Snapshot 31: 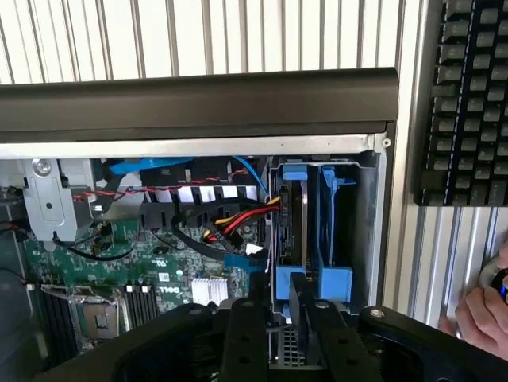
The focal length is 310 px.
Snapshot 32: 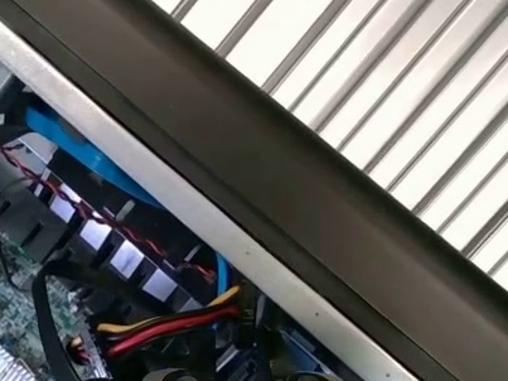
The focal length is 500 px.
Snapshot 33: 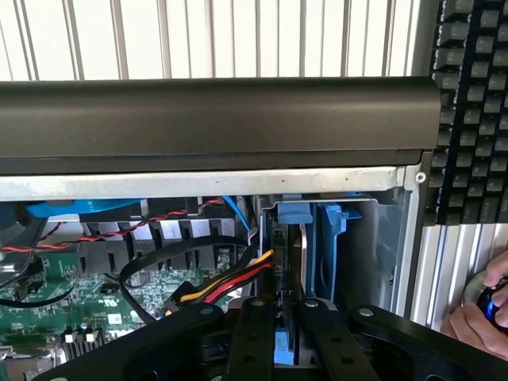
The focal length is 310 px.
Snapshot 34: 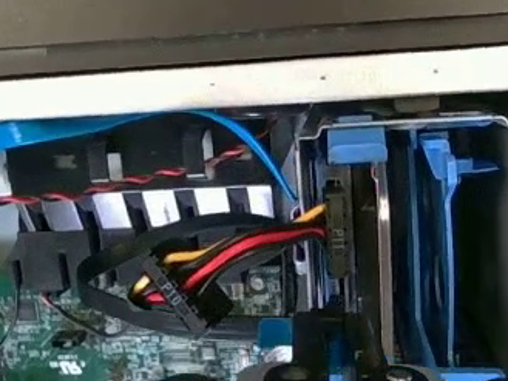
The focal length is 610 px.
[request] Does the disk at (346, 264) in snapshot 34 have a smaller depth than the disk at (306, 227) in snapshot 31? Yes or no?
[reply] yes
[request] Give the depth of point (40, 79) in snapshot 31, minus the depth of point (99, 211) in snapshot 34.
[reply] 123 mm
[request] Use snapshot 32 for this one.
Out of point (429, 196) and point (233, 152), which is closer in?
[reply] point (233, 152)
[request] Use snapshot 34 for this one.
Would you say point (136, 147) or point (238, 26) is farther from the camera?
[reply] point (136, 147)
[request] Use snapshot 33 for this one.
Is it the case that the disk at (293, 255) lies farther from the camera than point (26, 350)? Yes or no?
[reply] no
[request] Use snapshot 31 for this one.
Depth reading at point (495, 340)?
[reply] 353 mm
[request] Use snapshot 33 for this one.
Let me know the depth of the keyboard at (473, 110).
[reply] 267 mm
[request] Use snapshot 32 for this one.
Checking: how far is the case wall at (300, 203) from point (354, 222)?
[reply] 17 mm
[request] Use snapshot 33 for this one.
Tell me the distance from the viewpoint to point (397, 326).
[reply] 93 mm
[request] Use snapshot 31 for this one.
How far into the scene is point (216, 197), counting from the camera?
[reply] 280 mm
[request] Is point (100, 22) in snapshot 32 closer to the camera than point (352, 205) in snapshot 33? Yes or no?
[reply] yes
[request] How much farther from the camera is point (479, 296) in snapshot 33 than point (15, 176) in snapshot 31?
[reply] 57 mm
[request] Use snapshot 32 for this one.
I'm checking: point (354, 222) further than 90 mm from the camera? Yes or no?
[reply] yes
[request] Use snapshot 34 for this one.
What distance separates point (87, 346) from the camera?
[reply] 351 mm
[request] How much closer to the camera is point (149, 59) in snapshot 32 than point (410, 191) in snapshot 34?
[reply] 52 mm
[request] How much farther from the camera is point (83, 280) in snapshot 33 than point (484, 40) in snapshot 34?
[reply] 165 mm
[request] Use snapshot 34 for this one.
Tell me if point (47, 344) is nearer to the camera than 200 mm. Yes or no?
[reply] no
